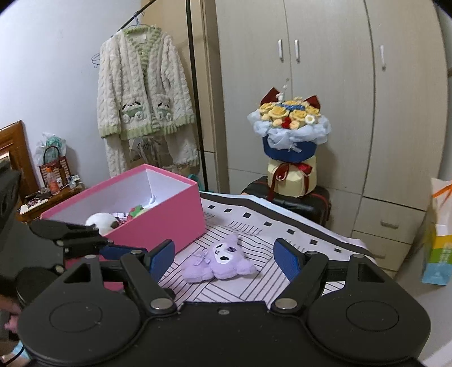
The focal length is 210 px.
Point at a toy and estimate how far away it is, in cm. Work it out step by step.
Position in the image: (223, 260)
Endpoints: (188, 282), (243, 253)
Apparent size = √((243 - 188)² + (282 - 253)²) = 62 px
Physical size ≈ 9.5 cm
Depth = focal length × physical size / apparent size = 210 × 9.5 / 62 = 32.2 cm
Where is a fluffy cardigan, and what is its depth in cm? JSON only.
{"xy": [143, 96], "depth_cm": 96.3}
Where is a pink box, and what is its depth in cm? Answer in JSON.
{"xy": [176, 216], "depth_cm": 34.8}
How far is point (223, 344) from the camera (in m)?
0.04
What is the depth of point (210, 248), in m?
0.34
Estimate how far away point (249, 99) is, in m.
0.90
